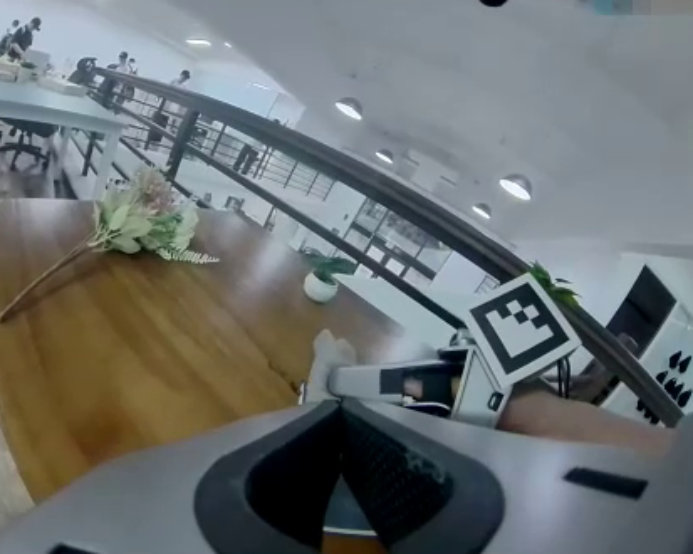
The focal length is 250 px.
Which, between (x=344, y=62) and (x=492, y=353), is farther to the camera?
(x=344, y=62)

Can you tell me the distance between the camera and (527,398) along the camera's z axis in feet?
0.464

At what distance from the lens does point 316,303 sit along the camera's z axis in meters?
0.453

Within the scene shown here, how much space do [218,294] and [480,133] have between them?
4724 millimetres

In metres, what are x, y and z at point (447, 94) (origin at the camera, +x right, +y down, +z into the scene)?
(1.596, -2.848, 3.338)

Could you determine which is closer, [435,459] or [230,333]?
[435,459]

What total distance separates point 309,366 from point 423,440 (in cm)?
24.4

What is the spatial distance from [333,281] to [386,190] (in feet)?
1.122

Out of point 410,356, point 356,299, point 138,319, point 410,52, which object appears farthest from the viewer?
point 410,52

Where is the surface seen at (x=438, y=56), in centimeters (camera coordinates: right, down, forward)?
(131.6, -308.2, 278.0)

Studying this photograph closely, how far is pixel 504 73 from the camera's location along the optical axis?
96.13 inches

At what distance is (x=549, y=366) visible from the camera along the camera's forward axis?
13.7cm

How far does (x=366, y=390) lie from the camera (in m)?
0.194

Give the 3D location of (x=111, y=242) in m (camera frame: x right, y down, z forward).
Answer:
(-0.288, -0.043, 0.240)

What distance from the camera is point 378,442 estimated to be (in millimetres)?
79

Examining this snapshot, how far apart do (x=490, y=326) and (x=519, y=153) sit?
4706 mm

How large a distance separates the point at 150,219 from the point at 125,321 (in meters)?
0.170

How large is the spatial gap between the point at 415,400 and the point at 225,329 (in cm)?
21.8

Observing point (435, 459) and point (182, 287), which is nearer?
point (435, 459)

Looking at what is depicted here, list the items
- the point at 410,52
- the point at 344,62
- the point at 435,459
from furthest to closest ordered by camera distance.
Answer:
1. the point at 344,62
2. the point at 410,52
3. the point at 435,459

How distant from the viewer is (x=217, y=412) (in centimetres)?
18.3

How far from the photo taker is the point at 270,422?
85mm

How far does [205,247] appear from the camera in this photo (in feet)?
1.328
